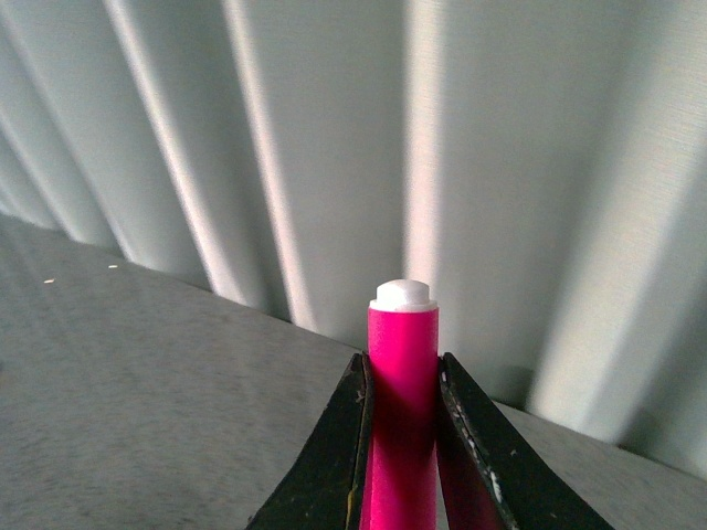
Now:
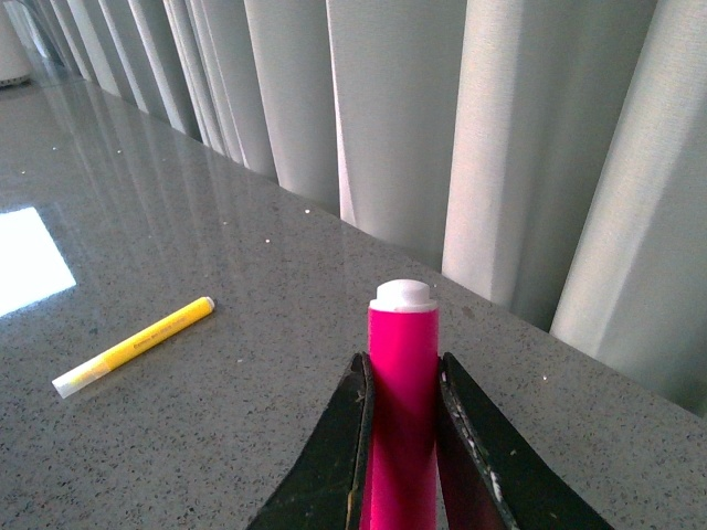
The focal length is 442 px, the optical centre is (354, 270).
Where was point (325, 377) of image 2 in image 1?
[98, 401]
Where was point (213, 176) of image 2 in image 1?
[3, 236]
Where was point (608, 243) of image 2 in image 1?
[283, 255]
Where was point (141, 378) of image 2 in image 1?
out of view
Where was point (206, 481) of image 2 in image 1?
out of view
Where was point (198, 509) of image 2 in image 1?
out of view
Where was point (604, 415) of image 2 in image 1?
[312, 377]
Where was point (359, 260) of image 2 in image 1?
[140, 293]
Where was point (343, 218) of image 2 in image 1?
[128, 257]
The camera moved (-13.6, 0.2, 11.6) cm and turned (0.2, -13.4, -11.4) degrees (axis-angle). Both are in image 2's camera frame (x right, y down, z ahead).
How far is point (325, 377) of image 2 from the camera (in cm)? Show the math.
In image 1: (98, 401)
Lens distortion: small
Without the rotation = (98, 401) rotated by (-0.2, 13.4, 11.4) degrees = (203, 351)
Parallax in x = 203 - 325 = -122 px
Pixels from centre = 203 - 354 = -151 px
Depth = (focal length * move right - pixels from centre * move ahead) / parallax = (442 * (-13.6) - (-151) * 11.6) / (-122) = (-6011.2 - (-1751.6)) / (-122) = -4259.6 / (-122) = 34.9 cm
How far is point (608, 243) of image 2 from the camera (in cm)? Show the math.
In image 1: (283, 255)
Lens distortion: small
Without the rotation = (283, 255) rotated by (-0.2, 13.4, 11.4) degrees = (391, 253)
Parallax in x = 391 - 608 = -217 px
Pixels from centre = 391 - 354 = 37 px
Depth = (focal length * move right - pixels from centre * move ahead) / parallax = (442 * (-13.6) - 37 * 11.6) / (-217) = (-6011.2 - 429.2) / (-217) = -6440.4 / (-217) = 29.7 cm
